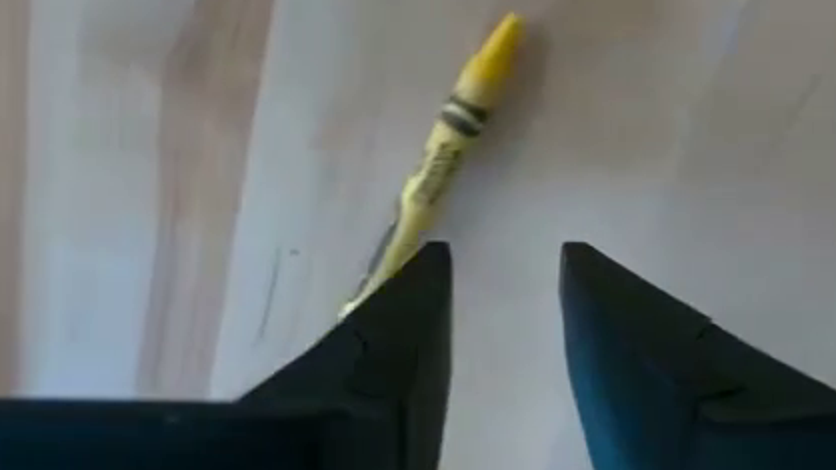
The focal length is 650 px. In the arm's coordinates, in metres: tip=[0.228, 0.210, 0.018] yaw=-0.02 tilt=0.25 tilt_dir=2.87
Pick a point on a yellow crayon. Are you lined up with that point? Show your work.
Yellow crayon: pixel (461, 133)
Where the gripper would land: (535, 217)
Gap right in the image ≈ -0.014 m
Gap up in the image ≈ 0.019 m
Image right, in the arm's axes = (cos(yaw), sin(yaw)) = (cos(-0.02), sin(-0.02)) = (1.000, -0.020)
Image up, in the arm's axes = (-sin(yaw), cos(yaw)) = (0.020, 1.000)
Move = gap right · image right + gap up · image up = -0.014 · (1.000, -0.020) + 0.019 · (0.020, 1.000) = (-0.014, 0.019) m
Target = tip + move = (0.228, 0.210) + (-0.014, 0.019) = (0.214, 0.229) m
Length of the move = √((-0.014)² + 0.019²) = 0.024 m
Lined up (within 0.02 m)? 0.024 ≥ 0.02, so no
